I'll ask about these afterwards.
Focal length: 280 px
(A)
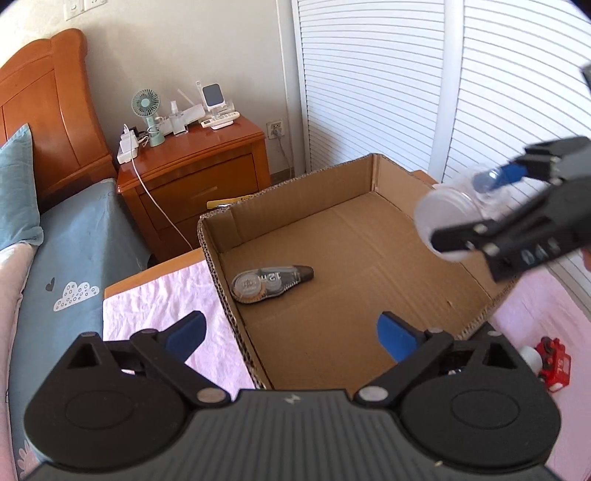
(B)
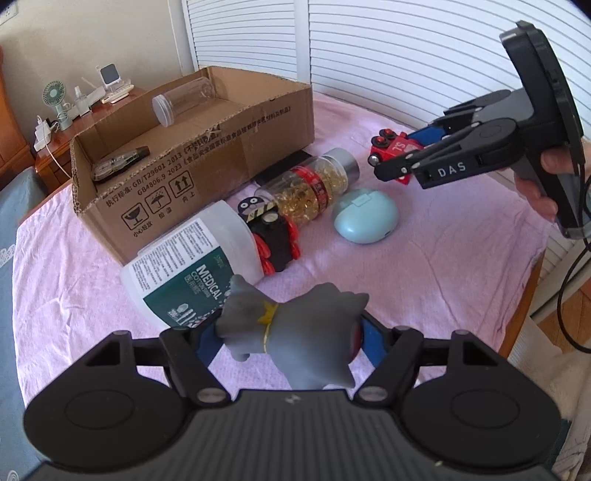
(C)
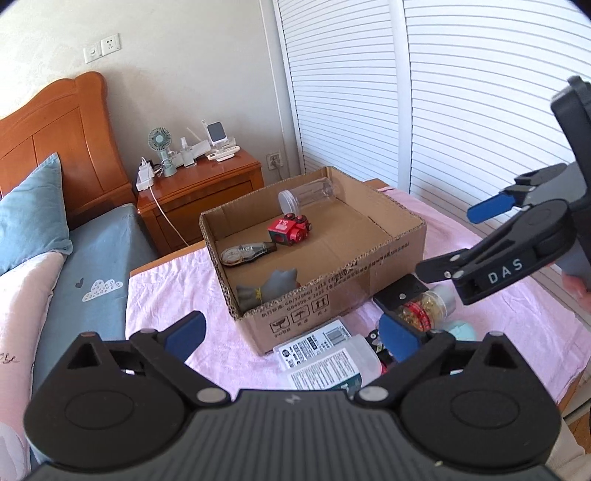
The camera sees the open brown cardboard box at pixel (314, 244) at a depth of 0.410 m.
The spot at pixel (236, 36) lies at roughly 0.994 m from the camera.
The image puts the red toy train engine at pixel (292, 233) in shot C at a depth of 0.409 m.
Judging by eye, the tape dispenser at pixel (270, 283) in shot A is 0.277 m from the camera.
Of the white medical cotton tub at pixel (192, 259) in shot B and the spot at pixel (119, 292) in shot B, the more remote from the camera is the spot at pixel (119, 292) in shot B.
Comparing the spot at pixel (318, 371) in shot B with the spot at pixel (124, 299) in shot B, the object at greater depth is the spot at pixel (124, 299) in shot B.
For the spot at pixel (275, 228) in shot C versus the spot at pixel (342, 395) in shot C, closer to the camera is the spot at pixel (342, 395) in shot C.
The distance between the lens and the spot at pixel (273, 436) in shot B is 0.046 m.
